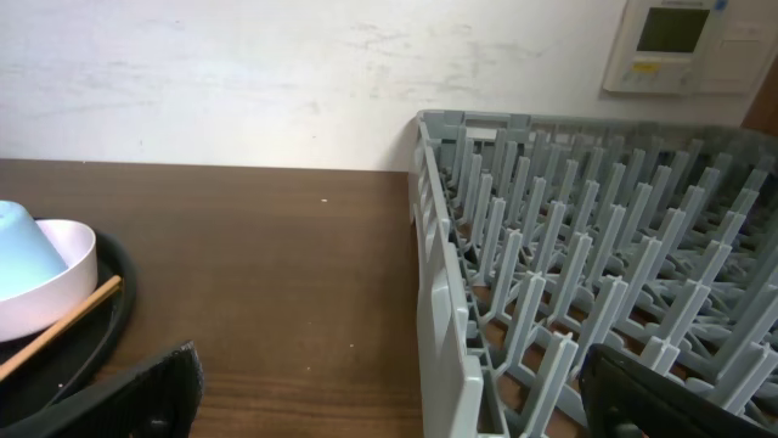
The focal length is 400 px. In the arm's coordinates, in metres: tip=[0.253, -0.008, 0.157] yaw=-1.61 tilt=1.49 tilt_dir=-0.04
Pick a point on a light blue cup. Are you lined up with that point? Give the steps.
Light blue cup: at (30, 260)
Spot straight below the gripper: below the image
Error right in the image ≈ -0.273 m
Error up in the image ≈ 0.179 m
Image right, in the arm's axes = (cos(yaw), sin(yaw)) = (cos(-1.61), sin(-1.61)) = (-0.039, -0.999)
Image up, in the arm's axes = (-sin(yaw), cos(yaw)) = (0.999, -0.039)
Move = error right × image right + error up × image up = -0.273 × (-0.039, -0.999) + 0.179 × (0.999, -0.039) = (0.189, 0.266) m
Goal = tip + move = (0.253, -0.008) + (0.189, 0.266) = (0.442, 0.258) m
Distance to move = √(0.189² + 0.266²) = 0.326 m
Lined up (within 0.02 m)? 0.326 ≥ 0.02, so no
